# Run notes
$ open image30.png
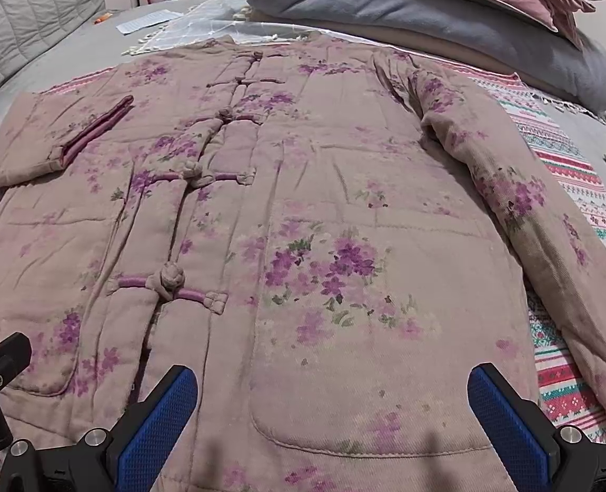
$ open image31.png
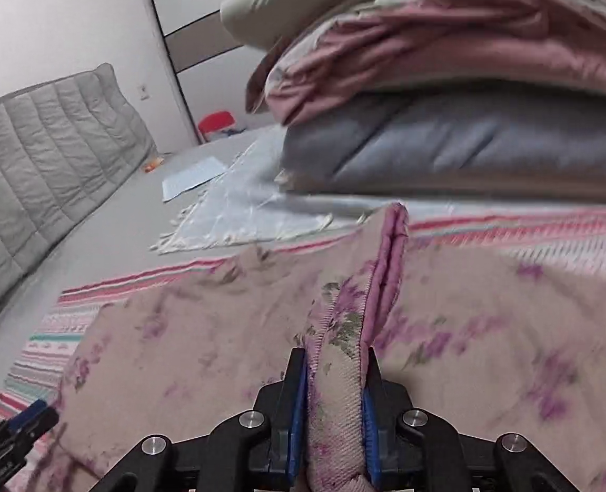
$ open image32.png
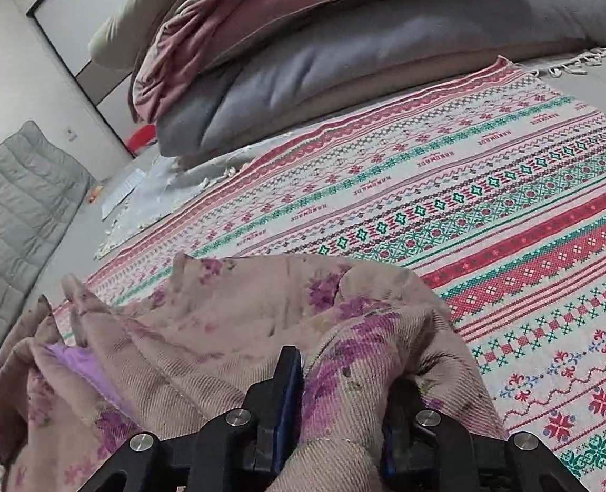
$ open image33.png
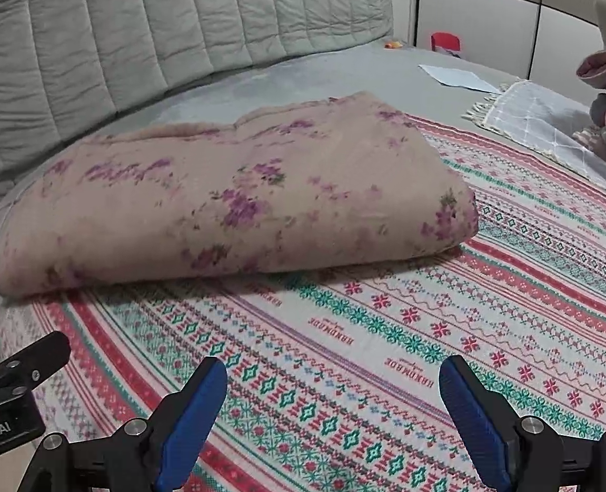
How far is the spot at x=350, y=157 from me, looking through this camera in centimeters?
31
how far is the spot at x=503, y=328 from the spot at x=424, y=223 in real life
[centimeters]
12
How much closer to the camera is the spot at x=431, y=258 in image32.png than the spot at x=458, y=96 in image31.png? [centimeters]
17
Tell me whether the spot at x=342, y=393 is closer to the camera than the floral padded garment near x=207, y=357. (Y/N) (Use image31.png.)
Y
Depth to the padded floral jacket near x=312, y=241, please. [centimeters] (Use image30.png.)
22
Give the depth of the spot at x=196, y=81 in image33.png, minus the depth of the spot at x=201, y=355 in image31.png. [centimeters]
44
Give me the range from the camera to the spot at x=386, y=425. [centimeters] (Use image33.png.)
20
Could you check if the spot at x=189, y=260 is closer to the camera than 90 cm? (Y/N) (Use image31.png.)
Y
